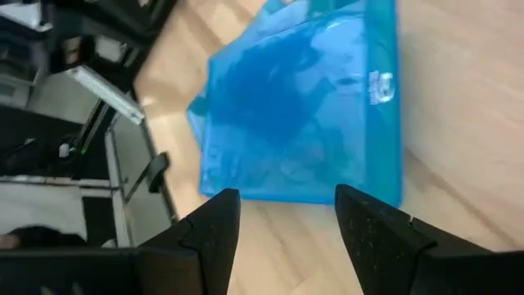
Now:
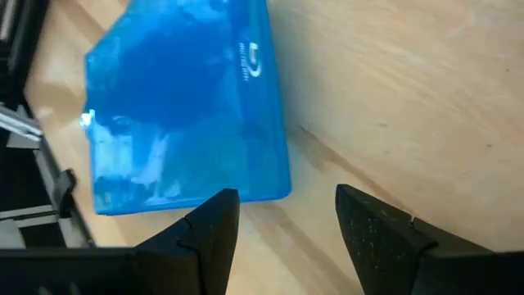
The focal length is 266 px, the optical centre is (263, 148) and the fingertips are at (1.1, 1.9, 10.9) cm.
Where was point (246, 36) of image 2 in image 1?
[378, 67]
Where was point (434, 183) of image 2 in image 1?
out of view
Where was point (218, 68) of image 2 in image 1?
[346, 89]
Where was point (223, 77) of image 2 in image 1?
[350, 98]
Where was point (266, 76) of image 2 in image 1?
[394, 102]
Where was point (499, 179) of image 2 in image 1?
out of view
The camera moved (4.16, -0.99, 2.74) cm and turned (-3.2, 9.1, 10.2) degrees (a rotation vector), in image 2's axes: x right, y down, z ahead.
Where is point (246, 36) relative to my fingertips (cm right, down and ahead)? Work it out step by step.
Same point in image 1: (378, 67)
Lens distortion: small
With the camera's turn undone = (378, 67) rotated by (3.2, -9.1, -10.2) degrees = (316, 40)
Disparity in x = 316 − 246 = 70 px
Pixels from centre = 316 − 263 = 53 px
Depth = (focal length × move right − pixels from centre × move ahead) / disparity = (266 × 4.16 − 53 × 2.74) / 70 = (1106.56 − 145.22) / 70 = 961.34 / 70 = 13.7 cm
Right of the camera = (x − centre x) × depth / focal length = (246 − 263) × 13.7 / 266 = -0.9 cm
Down from the camera = (y − centre y) × depth / focal length = (36 − 148) × 13.7 / 266 = -5.8 cm
Offset = (right, down, depth) − fingertips = (-0.9, -5.8, 13.7) − (1.1, 1.9, 10.9) = (-2.0, -7.7, 2.8) cm
Is that point where the fingertips would close? no
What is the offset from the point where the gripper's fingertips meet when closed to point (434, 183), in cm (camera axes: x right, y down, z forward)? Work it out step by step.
Same point in image 1: out of view, so can't triangulate
Estimated depth ≈ 11.5 cm
Right of the camera = (x − centre x) × depth / focal length = (434 − 263) × 11.5 / 266 = 7.4 cm
Down from the camera = (y − centre y) × depth / focal length = (183 − 148) × 11.5 / 266 = 1.5 cm
Offset = (right, down, depth) − fingertips = (7.4, 1.5, 11.5) − (1.1, 1.9, 10.9) = (6.3, -0.4, 0.6) cm
Is that point where the fingertips would close? no
